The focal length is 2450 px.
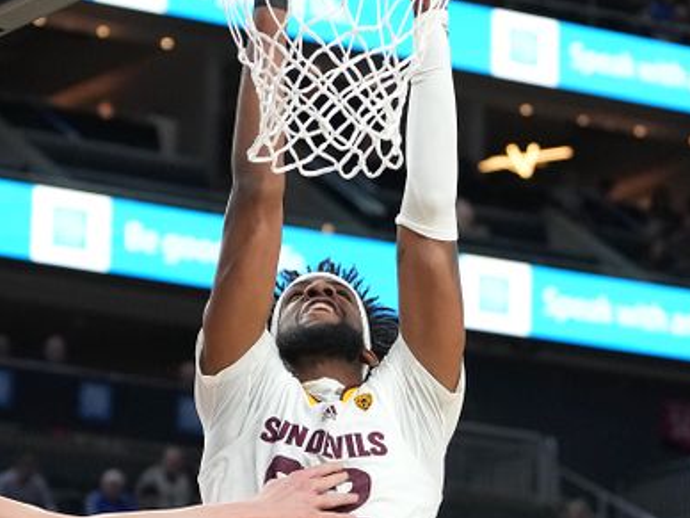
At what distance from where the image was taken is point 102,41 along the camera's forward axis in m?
28.8

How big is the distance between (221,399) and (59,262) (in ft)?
57.8

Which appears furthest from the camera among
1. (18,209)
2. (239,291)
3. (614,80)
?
(614,80)

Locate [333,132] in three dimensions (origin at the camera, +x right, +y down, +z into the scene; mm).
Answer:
(-31, -335, 6521)

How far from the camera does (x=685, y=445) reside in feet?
99.8

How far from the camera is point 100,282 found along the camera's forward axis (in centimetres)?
2435

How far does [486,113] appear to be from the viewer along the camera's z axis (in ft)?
101

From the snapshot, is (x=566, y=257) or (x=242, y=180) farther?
(x=566, y=257)

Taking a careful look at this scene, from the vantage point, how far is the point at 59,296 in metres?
26.5

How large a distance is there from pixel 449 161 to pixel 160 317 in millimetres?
20978

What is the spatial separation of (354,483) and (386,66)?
3.84 ft

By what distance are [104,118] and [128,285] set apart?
3.36m

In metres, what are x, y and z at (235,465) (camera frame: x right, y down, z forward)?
(-0.27, 0.52, 6.14)

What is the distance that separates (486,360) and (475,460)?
389 centimetres

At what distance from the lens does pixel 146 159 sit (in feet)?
84.9

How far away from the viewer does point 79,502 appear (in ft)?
68.5

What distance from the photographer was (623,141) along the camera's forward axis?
32217mm

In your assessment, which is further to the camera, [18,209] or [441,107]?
[18,209]

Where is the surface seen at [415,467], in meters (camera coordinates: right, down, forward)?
(0.18, 0.52, 6.15)

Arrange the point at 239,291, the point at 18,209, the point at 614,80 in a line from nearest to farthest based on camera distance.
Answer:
the point at 239,291
the point at 18,209
the point at 614,80

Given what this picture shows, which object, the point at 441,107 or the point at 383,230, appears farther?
the point at 383,230

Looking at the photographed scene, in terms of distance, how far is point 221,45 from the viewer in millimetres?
27928

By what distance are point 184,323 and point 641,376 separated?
632cm
